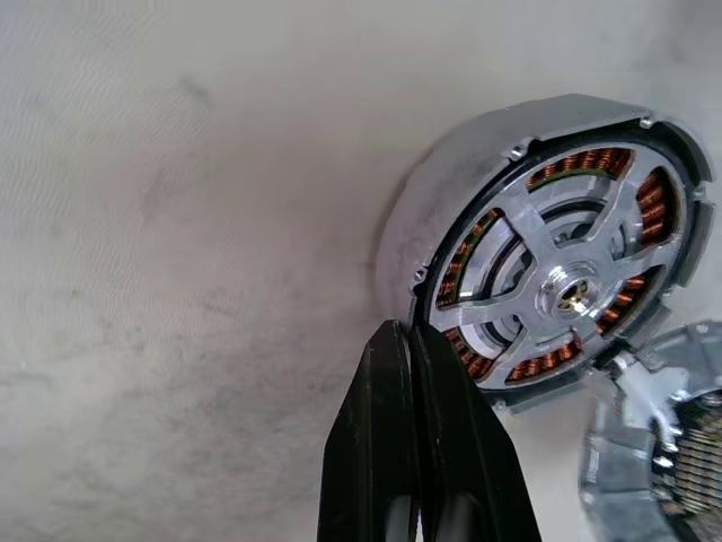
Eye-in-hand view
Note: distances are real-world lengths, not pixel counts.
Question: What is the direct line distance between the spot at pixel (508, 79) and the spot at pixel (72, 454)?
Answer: 0.148 meters

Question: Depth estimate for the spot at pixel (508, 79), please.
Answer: 0.114 meters

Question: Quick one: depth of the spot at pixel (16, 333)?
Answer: 0.098 meters

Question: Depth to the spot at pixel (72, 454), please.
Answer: 0.114 meters

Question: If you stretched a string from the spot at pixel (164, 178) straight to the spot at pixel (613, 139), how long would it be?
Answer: 0.098 meters

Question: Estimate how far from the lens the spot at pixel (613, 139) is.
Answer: 0.096 meters

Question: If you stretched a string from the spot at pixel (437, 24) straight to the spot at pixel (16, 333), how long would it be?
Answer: 0.118 meters

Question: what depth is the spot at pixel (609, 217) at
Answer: 0.104 meters

